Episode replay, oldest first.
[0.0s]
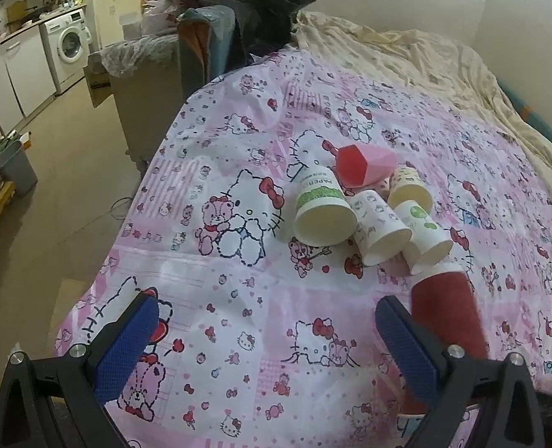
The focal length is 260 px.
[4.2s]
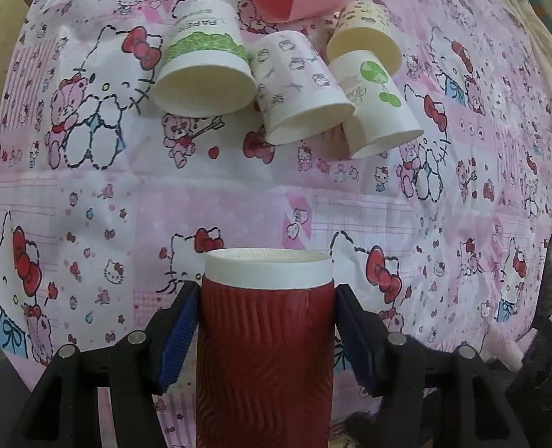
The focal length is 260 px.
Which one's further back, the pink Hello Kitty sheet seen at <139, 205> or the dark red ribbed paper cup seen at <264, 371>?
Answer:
The pink Hello Kitty sheet.
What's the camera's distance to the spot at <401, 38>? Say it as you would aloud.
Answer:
Two hundred thirty-seven millimetres.
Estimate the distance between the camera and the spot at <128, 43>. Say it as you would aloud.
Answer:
One hundred fifty-four millimetres.
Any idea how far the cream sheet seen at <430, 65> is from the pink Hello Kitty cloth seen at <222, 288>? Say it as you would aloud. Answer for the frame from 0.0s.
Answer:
One thousand four hundred sixty-nine millimetres.
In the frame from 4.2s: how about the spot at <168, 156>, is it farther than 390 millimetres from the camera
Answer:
No.
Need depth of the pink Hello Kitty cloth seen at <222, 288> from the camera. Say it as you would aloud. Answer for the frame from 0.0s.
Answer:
Two hundred forty-one millimetres.
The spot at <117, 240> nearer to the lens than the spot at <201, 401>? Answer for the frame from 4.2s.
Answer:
No.
